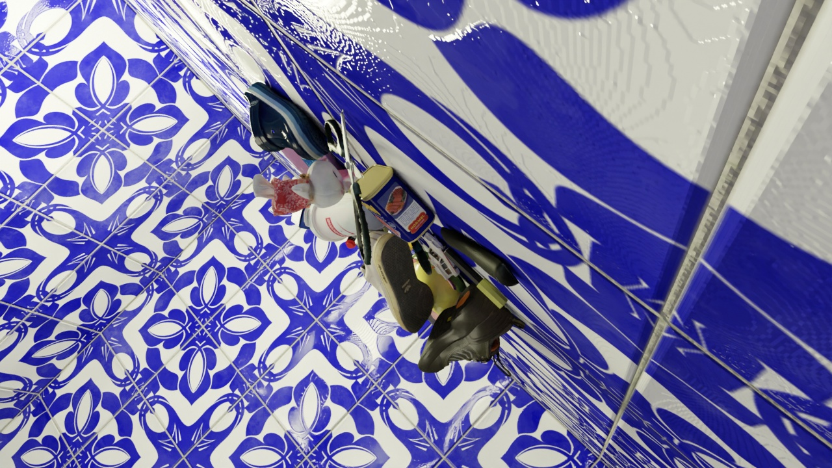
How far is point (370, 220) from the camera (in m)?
1.243
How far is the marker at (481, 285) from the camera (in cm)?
93.0
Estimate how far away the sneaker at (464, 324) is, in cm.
104.6
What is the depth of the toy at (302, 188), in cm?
98.8
